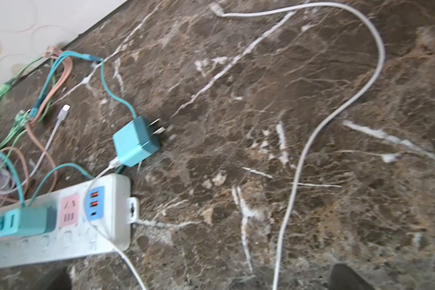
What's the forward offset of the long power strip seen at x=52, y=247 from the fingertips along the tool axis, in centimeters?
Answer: The long power strip seen at x=52, y=247 is 16.3 centimeters ahead.
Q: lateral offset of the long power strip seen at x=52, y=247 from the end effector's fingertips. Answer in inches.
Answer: My estimate is 6.9 inches to the left.
